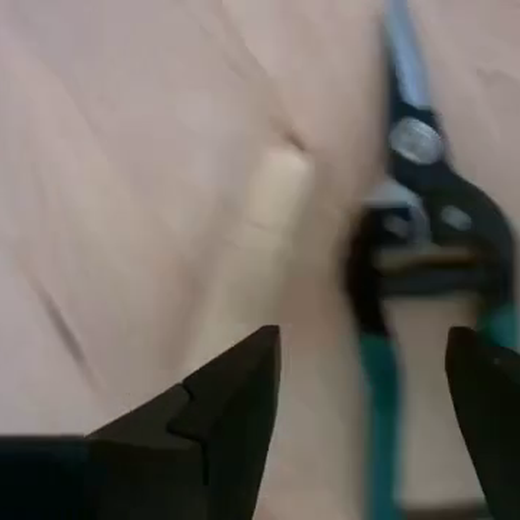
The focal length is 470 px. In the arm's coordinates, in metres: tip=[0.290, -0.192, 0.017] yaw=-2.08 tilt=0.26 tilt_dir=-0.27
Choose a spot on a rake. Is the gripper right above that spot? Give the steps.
Rake: pixel (259, 252)
Where the gripper would land: (360, 325)
Offset right in the image ~ -0.029 m
Offset up in the image ~ 0.021 m
Image right, in the arm's axes = (cos(yaw), sin(yaw)) = (cos(-2.08), sin(-2.08)) = (-0.487, -0.873)
Image up, in the arm's axes = (-sin(yaw), cos(yaw)) = (0.873, -0.487)
Move = offset right * image right + offset up * image up = -0.029 * (-0.487, -0.873) + 0.021 * (0.873, -0.487) = (0.032, 0.015) m
Goal = tip + move = (0.290, -0.192) + (0.032, 0.015) = (0.322, -0.177) m
Distance to move = sqrt(0.032**2 + 0.015**2) = 0.035 m
Lined up (within 0.02 m)? 0.035 >= 0.02, so no
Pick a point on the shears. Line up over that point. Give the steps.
Shears: pixel (431, 246)
Where the gripper would land: (360, 325)
Offset right in the image ~ 0.019 m
Offset up in the image ~ 0.022 m
Image right, in the arm's axes = (cos(yaw), sin(yaw)) = (cos(-2.08), sin(-2.08)) = (-0.487, -0.873)
Image up, in the arm's axes = (-sin(yaw), cos(yaw)) = (0.873, -0.487)
Move = offset right * image right + offset up * image up = 0.019 * (-0.487, -0.873) + 0.022 * (0.873, -0.487) = (0.010, -0.027) m
Goal = tip + move = (0.290, -0.192) + (0.010, -0.027) = (0.300, -0.219) m
Distance to move = sqrt(0.010**2 + (-0.027)**2) = 0.029 m
Lined up to begin with (within 0.02 m)? 0.029 >= 0.02, so no
